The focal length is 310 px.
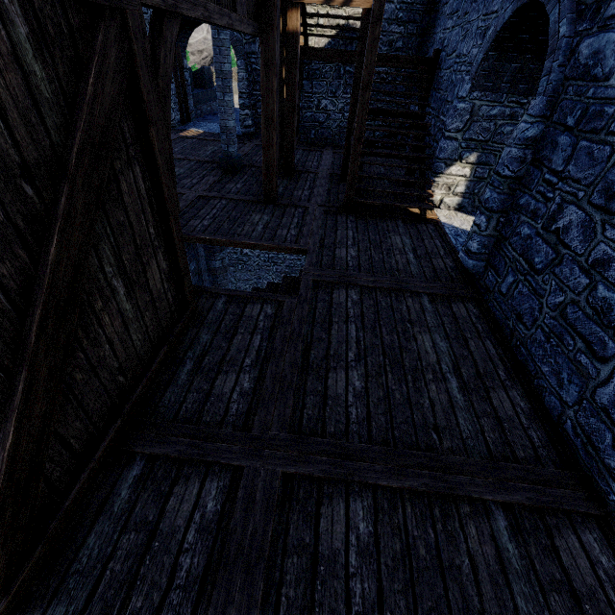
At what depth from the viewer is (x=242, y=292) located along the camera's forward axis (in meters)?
4.54

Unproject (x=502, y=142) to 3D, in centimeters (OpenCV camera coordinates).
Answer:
(429, -364, 679)

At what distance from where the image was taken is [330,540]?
2.28 metres

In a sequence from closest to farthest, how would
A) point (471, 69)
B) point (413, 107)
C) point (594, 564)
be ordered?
point (594, 564) < point (471, 69) < point (413, 107)

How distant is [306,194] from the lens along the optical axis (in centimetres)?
807

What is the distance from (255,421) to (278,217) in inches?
194

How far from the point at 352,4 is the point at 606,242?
733cm

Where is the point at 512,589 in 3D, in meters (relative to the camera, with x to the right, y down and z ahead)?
(1.43, 1.97, 2.14)

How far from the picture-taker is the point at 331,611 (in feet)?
6.53

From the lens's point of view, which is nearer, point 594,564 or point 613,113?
point 594,564

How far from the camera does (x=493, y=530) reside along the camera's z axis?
7.93 ft

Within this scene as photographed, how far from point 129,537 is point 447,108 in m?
9.89

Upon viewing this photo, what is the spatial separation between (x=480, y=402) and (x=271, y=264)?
14.6m

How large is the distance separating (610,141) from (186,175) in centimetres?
872

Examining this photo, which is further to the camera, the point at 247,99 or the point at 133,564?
the point at 247,99

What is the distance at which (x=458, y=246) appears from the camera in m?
6.23

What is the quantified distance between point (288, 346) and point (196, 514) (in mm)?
1897

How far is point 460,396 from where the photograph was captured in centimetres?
340

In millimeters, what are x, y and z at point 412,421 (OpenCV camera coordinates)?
(1069, 1157, 3125)

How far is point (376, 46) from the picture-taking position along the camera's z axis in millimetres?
5375

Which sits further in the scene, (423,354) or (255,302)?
(255,302)

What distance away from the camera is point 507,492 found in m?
2.61

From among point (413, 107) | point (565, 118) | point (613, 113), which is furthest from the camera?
point (413, 107)
